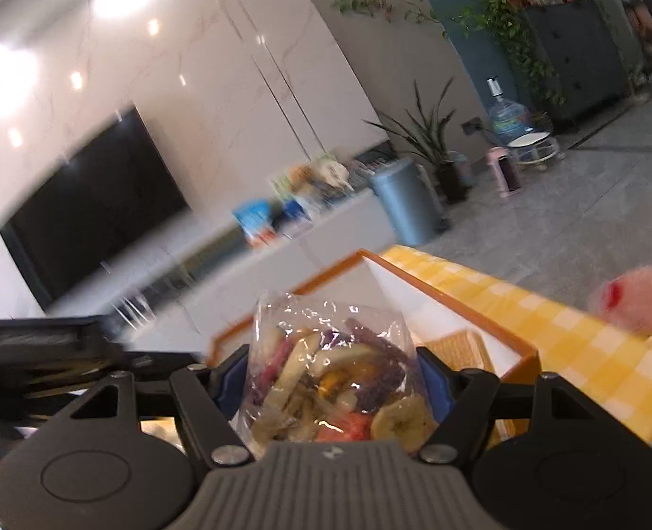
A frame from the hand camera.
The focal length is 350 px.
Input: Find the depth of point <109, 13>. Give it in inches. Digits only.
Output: 55.3
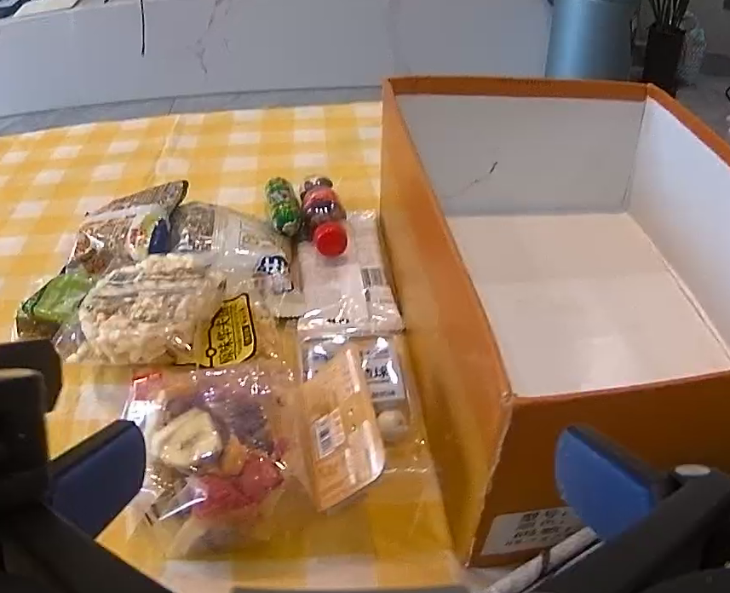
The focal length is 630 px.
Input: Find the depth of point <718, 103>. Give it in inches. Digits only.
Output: 68.0
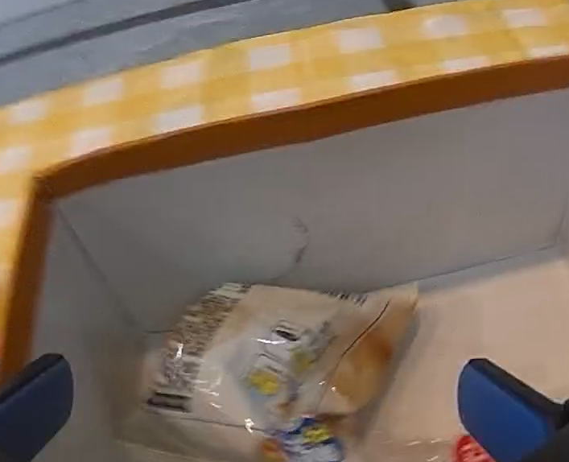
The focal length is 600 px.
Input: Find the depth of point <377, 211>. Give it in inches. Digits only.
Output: 8.7
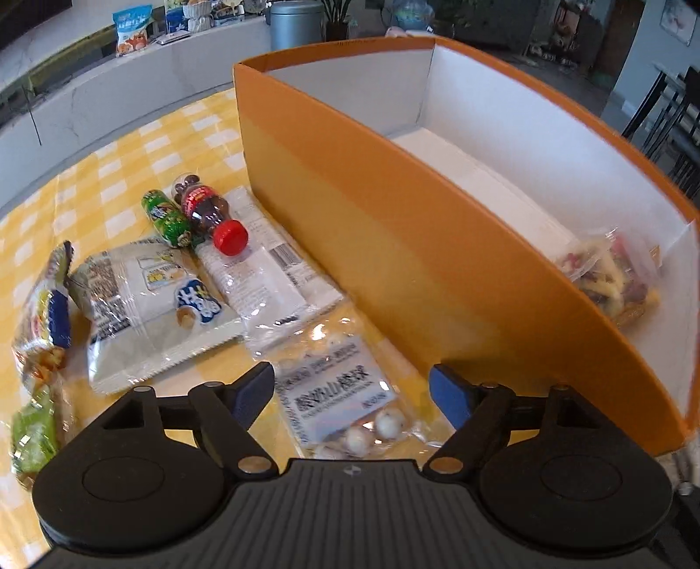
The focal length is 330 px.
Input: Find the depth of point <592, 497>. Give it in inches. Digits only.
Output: 1.6
